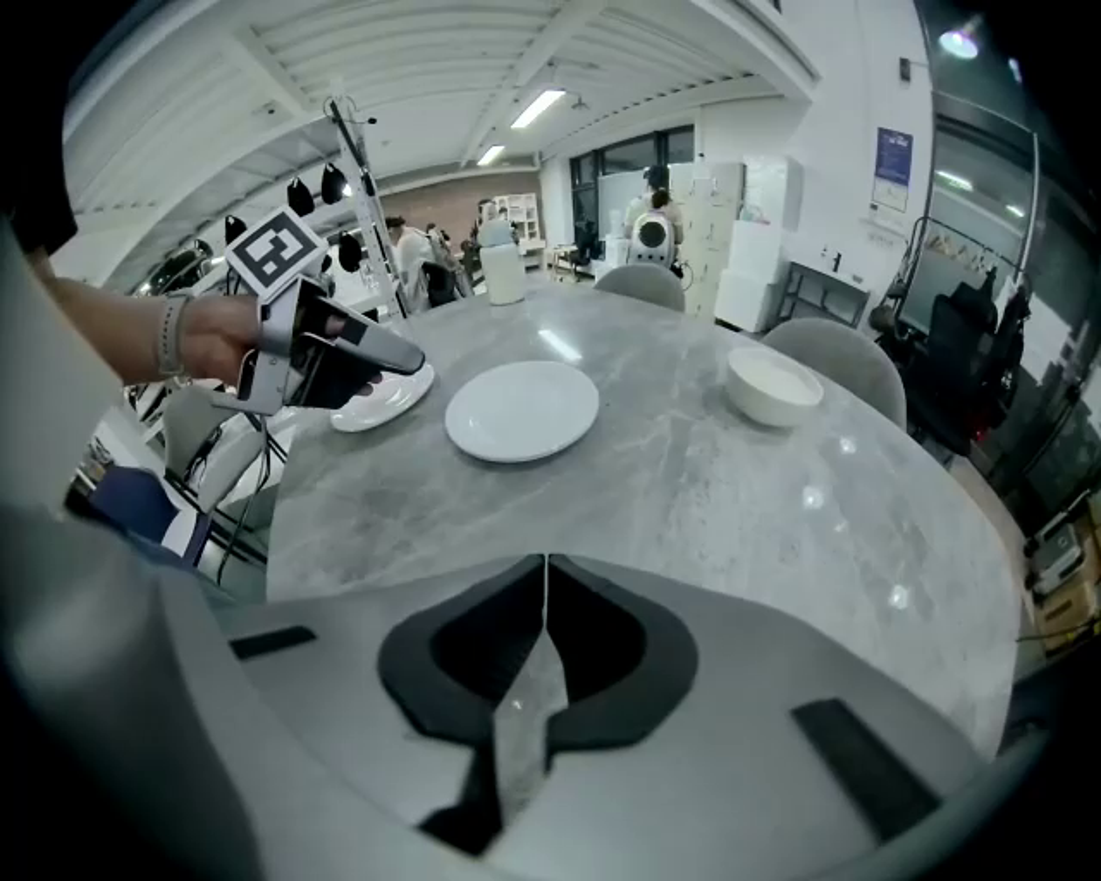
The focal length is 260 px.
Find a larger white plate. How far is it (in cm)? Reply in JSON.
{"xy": [520, 412], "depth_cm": 26.1}
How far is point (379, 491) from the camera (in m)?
0.208
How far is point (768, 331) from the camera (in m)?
2.024
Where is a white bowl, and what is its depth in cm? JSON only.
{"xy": [773, 384], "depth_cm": 19.5}
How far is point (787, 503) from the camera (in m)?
0.160
